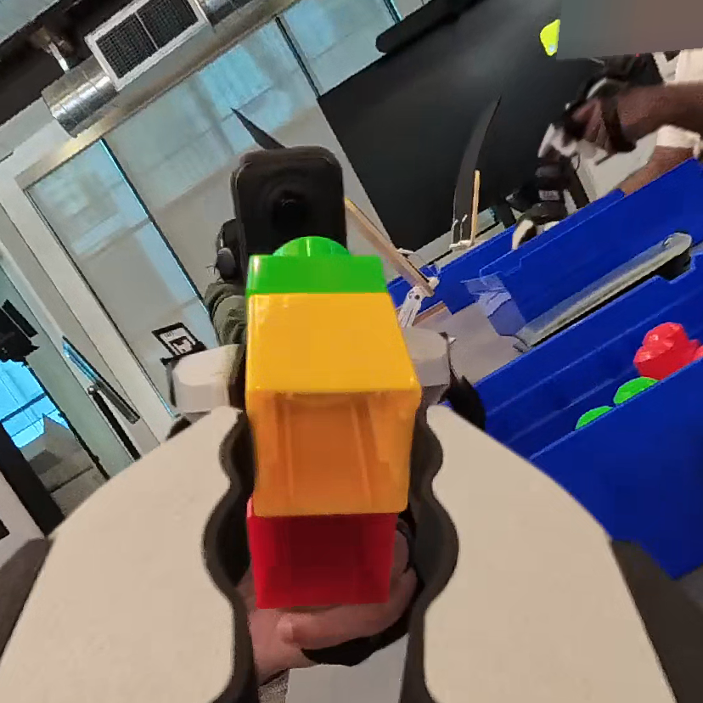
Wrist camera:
Estimate the depth separation of the spot at (23, 223) relative to the spot at (433, 108).
Options: 71.7 in | 45.4 in
-> 45.4 in
Estimate the depth separation of the spot at (96, 463) relative to the spot at (89, 524).
Options: 358.6 in | 243.7 in | 165.6 in
-> 165.6 in
Quick check: how far is the spot at (433, 108) from the spot at (352, 499)?
Options: 242.1 in | 67.8 in | 103.6 in | 158.4 in
-> 158.4 in
